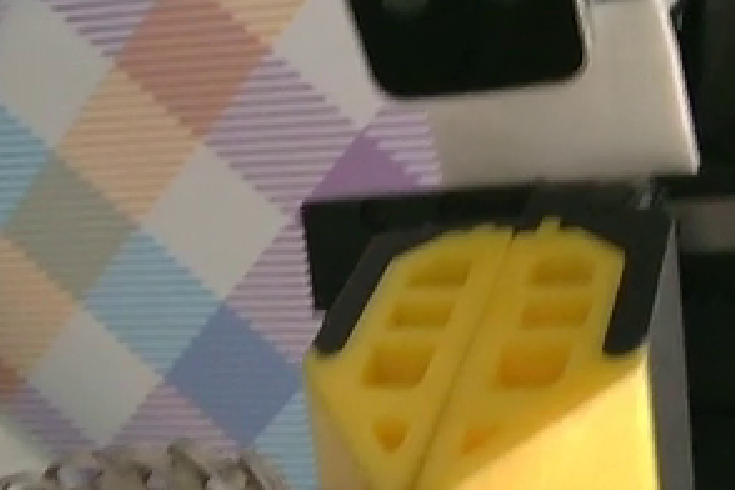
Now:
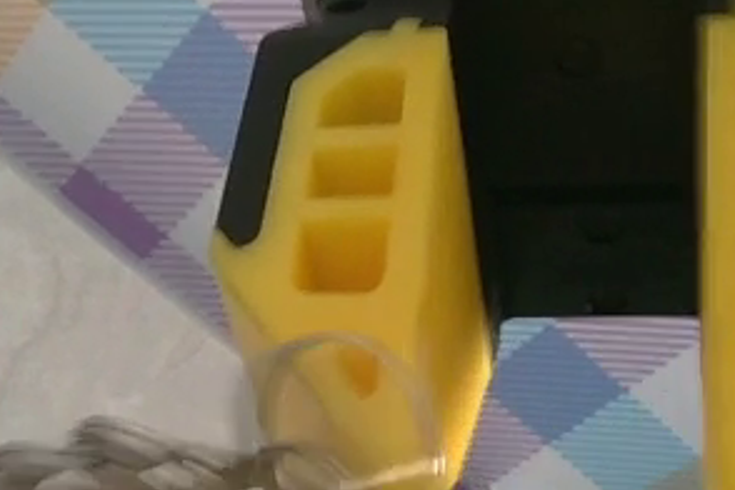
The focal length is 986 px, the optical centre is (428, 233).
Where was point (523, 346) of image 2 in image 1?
out of view
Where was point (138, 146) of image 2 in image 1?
[159, 431]
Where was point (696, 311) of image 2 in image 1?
out of view
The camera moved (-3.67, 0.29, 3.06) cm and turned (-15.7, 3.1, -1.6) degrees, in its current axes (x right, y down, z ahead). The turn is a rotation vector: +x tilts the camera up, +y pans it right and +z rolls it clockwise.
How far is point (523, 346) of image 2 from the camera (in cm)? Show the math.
Same point in image 1: out of view, so can't triangulate
Depth by eye ≈ 79.0 cm
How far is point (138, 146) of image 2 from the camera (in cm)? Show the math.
Same point in image 1: (159, 431)
Lens distortion: small
Without the rotation = (159, 431) rotated by (15.7, -3.1, 1.6) degrees = (104, 151)
Disparity in x = 104 − 138 = -34 px
Pixels from centre = 104 − 428 = -324 px
Depth = (focal length × move right − pixels from centre × move ahead) / disparity = (986 × (-3.67) − (-324) × 3.06) / (-34) = (-3618.62 − (-991.44)) / (-34) = -2627.18 / (-34) = 77.3 cm
